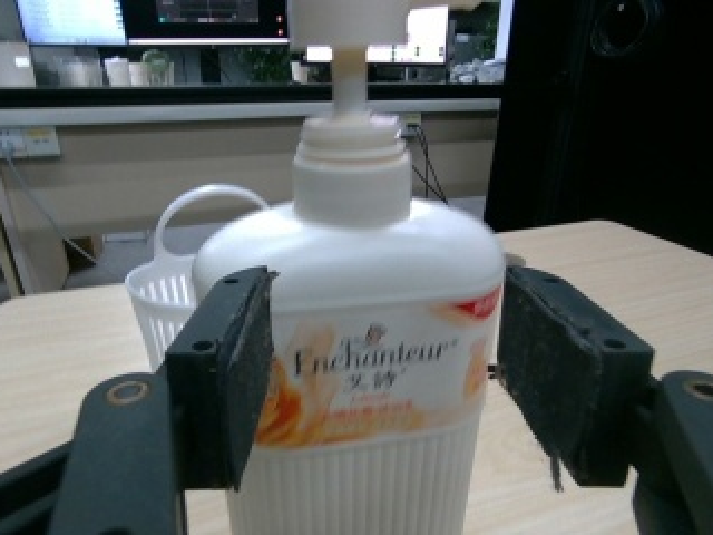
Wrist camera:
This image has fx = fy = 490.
Query: In this picture, how far from the camera is the bottle at (368, 335)?
Result: Close to 13.1 centimetres.
Query: What's the depth to the spot at pixel (223, 444)?
Result: Depth: 7.3 centimetres.
Query: Guess how far the spot at pixel (324, 197) is from the lens.
Result: Looks like 13.5 centimetres.
Query: Tell me the distance between the camera and the spot at pixel (457, 493).
Result: It's 16.1 centimetres away.
Query: What depth does the camera see the spot at pixel (59, 188) at?
Result: Around 141.6 centimetres.
Query: Which lies at a shorter distance from the camera: the spot at pixel (21, 417) or the spot at pixel (584, 206)?
Result: The spot at pixel (21, 417) is in front.
